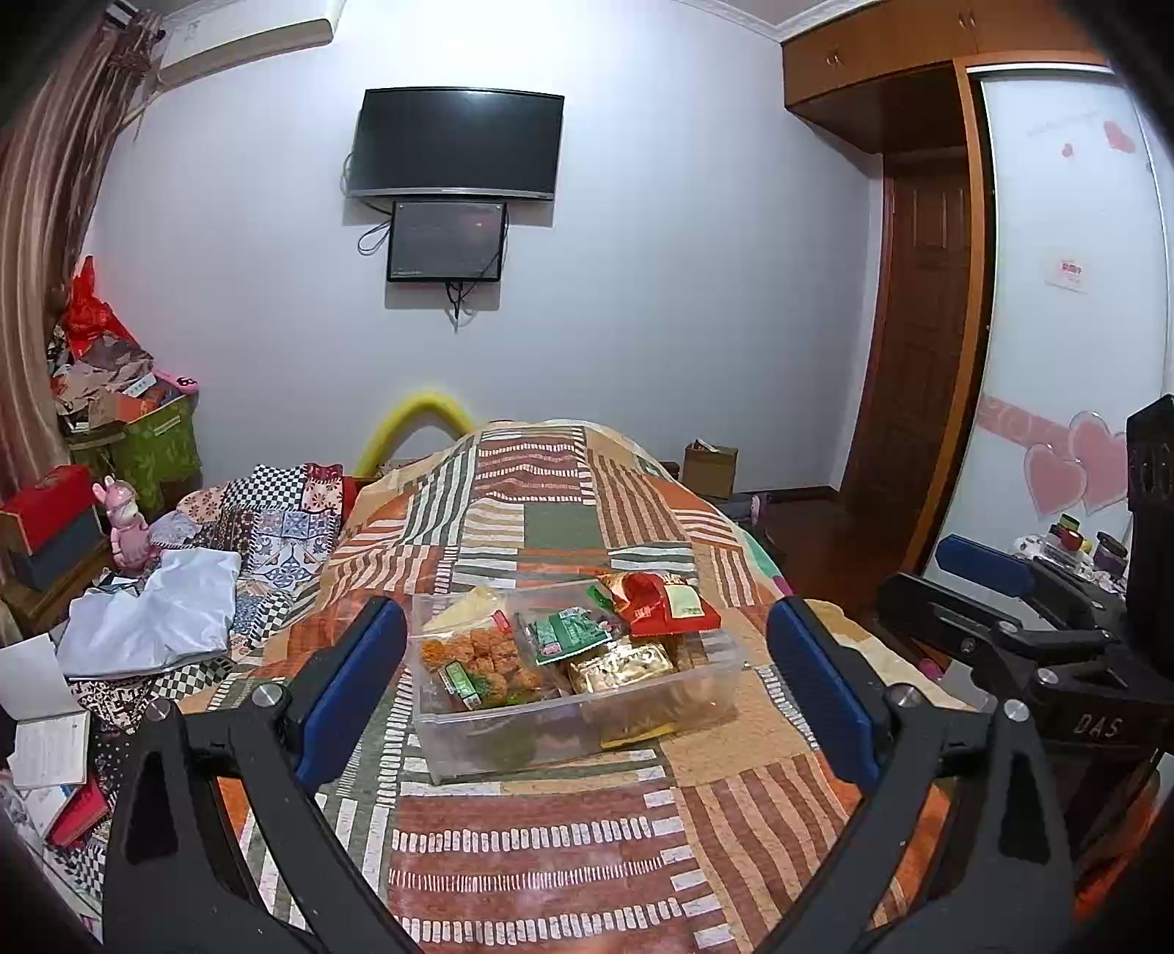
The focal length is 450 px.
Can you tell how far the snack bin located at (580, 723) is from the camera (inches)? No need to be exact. 11 inches, roughly.
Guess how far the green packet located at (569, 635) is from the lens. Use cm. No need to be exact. Looks like 32 centimetres.
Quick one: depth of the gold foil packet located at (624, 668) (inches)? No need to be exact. Estimated at 12 inches.
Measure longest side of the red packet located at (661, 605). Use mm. I'd say 81 millimetres.
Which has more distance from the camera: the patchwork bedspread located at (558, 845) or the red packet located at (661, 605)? the red packet
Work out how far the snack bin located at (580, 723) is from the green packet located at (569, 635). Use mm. Best guess: 68 millimetres.
